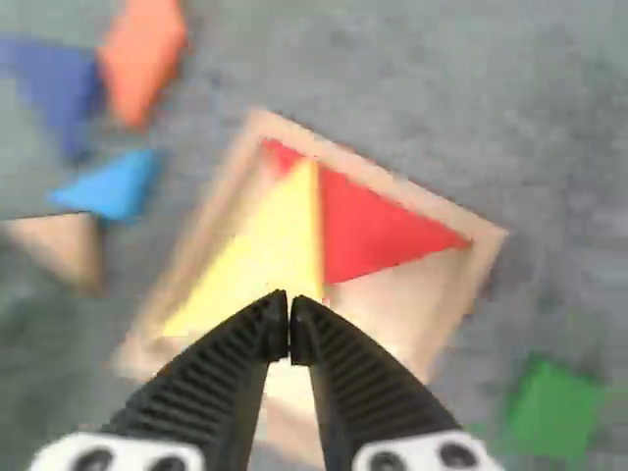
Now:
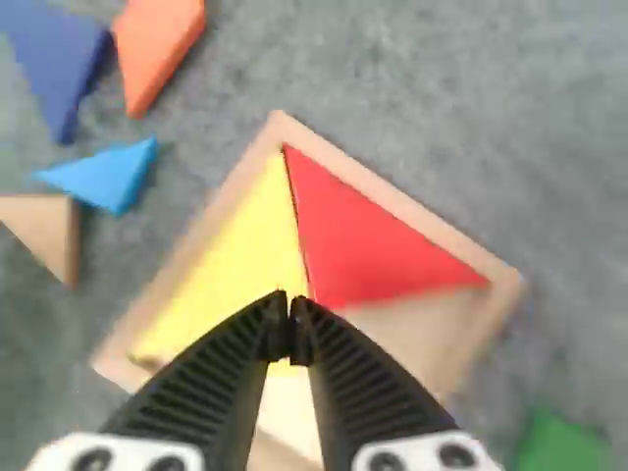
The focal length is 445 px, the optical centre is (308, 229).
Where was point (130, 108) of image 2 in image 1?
[128, 122]
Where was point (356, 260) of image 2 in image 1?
[349, 237]
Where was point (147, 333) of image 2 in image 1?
[169, 323]
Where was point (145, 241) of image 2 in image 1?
[157, 243]
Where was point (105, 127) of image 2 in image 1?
[109, 142]
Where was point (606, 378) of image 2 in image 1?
[593, 319]
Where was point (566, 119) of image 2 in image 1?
[530, 84]
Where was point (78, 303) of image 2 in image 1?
[104, 305]
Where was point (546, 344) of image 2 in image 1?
[532, 294]
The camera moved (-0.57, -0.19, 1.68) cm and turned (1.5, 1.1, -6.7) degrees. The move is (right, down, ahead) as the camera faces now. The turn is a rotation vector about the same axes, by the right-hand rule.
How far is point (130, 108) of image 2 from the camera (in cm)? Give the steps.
In image 1: (128, 122)
Lens distortion: small
Corrected for the turn = (128, 122) rotated by (-1.5, -1.1, 6.7) degrees = (132, 113)
Disparity in y = 113 - 108 = 5 px, too small to triangulate
Estimated depth ~ 17.5 cm
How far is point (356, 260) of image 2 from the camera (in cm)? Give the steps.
In image 1: (349, 237)
Lens distortion: small
Corrected for the turn = (349, 237) rotated by (-1.5, -1.1, 6.7) degrees = (339, 253)
Disparity in x = 339 - 356 = -17 px
Pixels from centre = 339 - 308 = 31 px
Depth = (focal length * move right - pixels from centre * move ahead) / disparity = (445 * (-0.57) - 31 * 1.68) / (-17) = (-253.65 - 52.08) / (-17) = -305.73 / (-17) = 18.0 cm
